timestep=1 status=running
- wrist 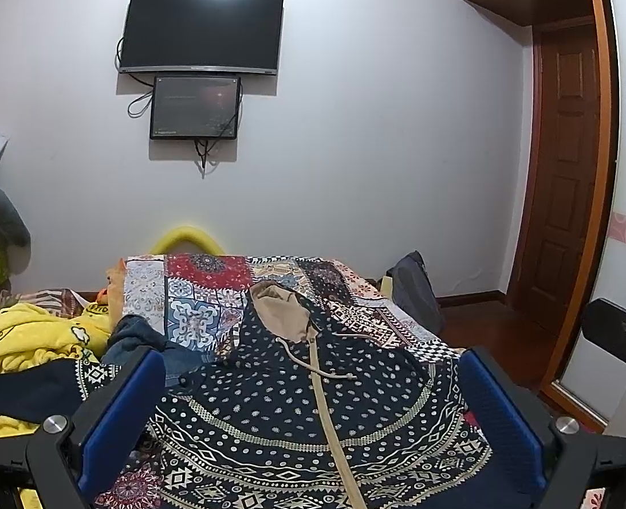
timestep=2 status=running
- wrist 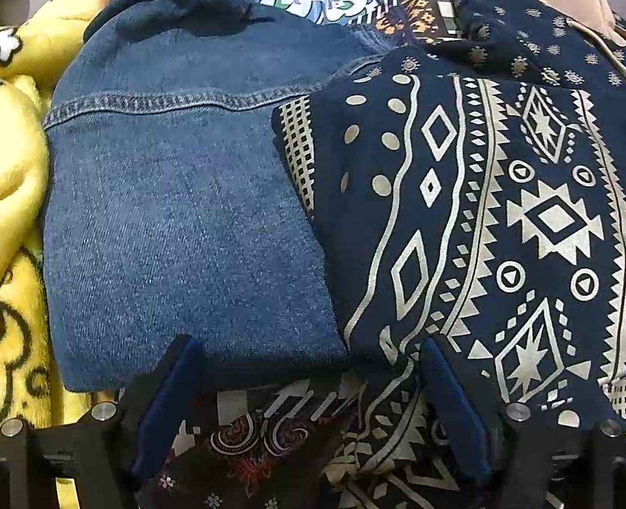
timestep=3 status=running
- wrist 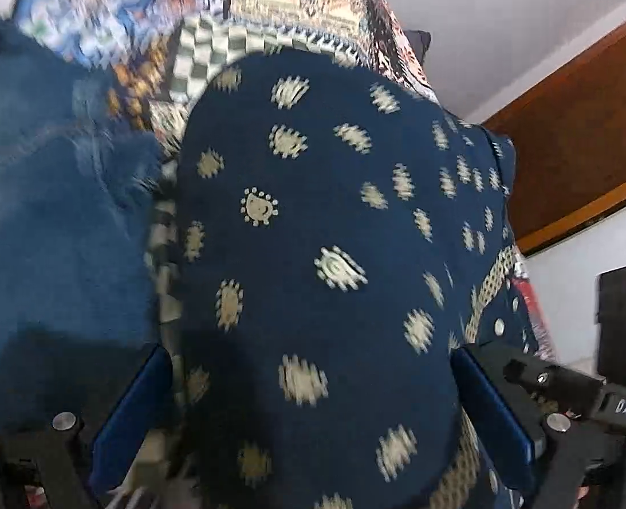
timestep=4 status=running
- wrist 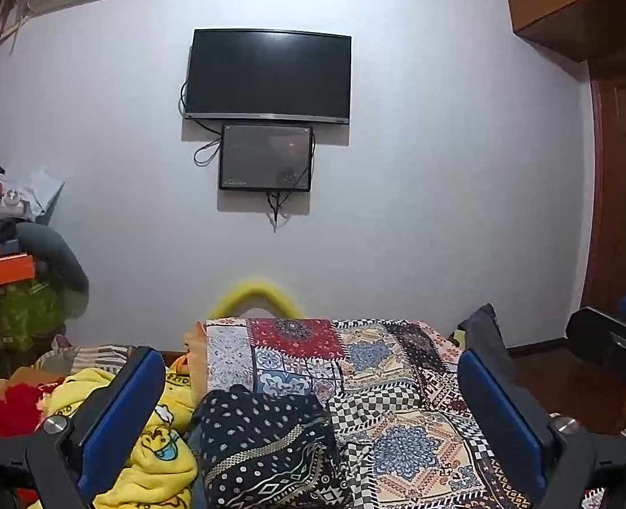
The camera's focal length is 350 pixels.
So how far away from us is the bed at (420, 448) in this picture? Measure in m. Maybe 0.49 m.
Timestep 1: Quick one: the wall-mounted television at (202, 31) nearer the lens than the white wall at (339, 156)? Yes
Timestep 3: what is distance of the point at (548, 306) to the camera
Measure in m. It's roughly 1.09 m from the lens.
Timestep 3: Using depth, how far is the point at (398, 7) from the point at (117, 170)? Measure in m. I get 1.48 m.
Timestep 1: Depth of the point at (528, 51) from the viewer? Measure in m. The depth is 1.81 m.
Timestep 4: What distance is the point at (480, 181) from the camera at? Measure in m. Approximately 1.68 m.
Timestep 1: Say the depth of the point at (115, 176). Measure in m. I'd estimate 1.41 m.
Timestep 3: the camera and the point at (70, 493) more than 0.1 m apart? No
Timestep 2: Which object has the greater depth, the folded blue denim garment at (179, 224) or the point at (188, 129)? The point at (188, 129) is the farther one.
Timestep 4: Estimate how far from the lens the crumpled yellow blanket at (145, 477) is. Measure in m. It's about 0.38 m away.
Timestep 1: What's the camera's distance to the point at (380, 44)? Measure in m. About 1.58 m.
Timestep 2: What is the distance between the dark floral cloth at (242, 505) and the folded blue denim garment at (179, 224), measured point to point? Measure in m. About 0.11 m apart.
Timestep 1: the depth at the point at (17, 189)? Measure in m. About 1.24 m from the camera.
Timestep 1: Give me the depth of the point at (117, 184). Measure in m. The depth is 1.42 m.
